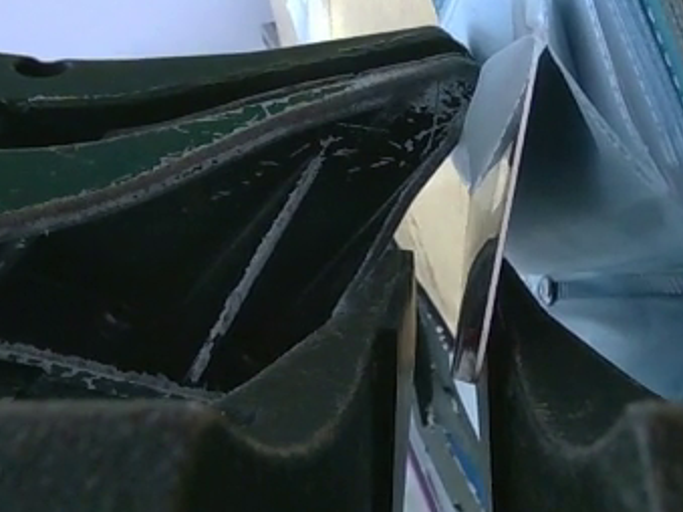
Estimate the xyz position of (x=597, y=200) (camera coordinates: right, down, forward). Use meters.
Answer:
(0.039, -0.008, 0.118)

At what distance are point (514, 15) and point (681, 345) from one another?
60mm

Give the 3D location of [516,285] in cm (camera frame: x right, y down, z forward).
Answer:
(2.7, 0.4, 11.8)

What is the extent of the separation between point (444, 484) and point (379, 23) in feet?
0.795

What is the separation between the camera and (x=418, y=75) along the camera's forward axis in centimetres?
14.4

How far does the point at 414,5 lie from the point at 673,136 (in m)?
0.140

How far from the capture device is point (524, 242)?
0.148 meters

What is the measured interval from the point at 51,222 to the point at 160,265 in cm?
2.6

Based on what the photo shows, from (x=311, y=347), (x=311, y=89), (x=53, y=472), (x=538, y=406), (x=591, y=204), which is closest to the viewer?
(x=53, y=472)

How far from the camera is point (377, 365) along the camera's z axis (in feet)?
0.305

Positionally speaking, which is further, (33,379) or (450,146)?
(450,146)

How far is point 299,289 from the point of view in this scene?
16.2 centimetres

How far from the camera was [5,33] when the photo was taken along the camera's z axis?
62.8 cm

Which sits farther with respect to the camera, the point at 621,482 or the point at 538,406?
the point at 538,406

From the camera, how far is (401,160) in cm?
15.3

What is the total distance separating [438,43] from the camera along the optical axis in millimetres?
154

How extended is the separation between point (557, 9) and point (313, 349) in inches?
2.39

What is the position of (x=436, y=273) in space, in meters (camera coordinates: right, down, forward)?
(0.038, 0.007, 0.315)

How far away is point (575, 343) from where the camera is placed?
0.096 meters

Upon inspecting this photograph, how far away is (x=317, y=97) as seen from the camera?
140 millimetres

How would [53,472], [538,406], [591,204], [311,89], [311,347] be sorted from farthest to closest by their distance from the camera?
[311,89] > [591,204] > [311,347] > [538,406] > [53,472]

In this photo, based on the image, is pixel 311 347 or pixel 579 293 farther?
pixel 579 293

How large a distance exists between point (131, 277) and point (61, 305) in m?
0.012
